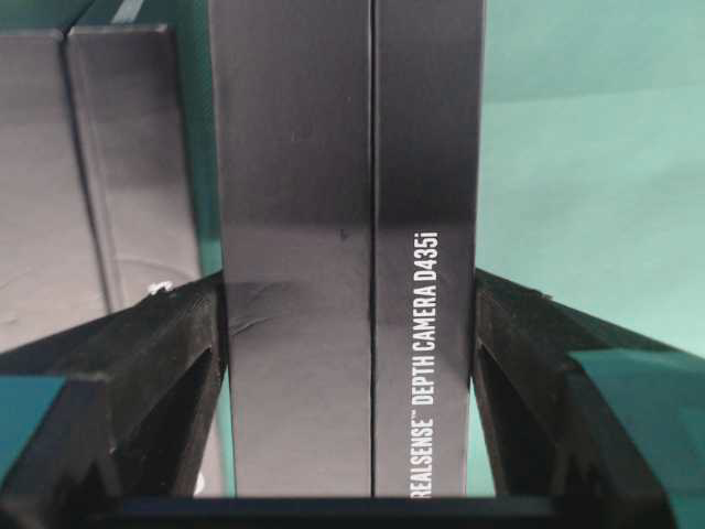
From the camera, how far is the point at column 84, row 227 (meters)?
0.165
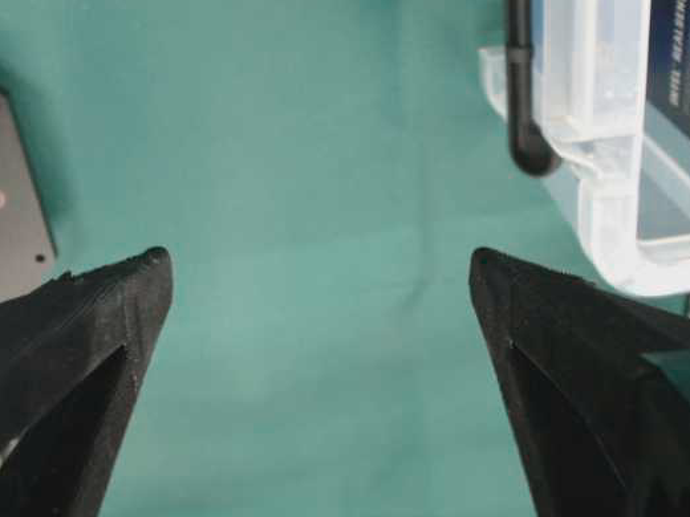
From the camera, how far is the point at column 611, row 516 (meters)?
0.122
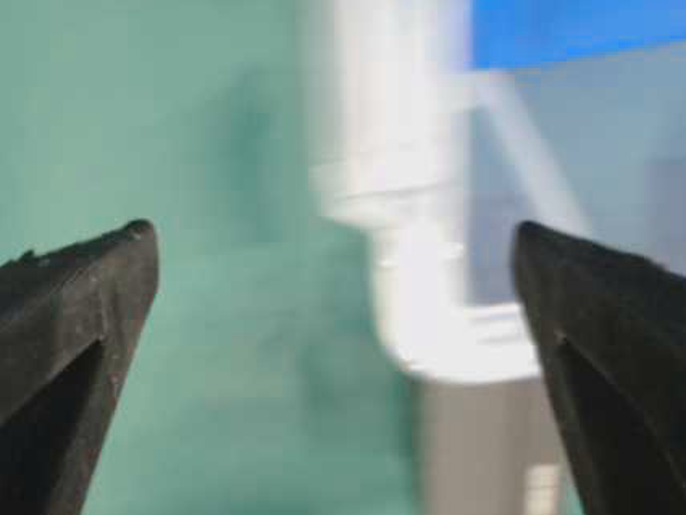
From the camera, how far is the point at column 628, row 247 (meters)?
0.436
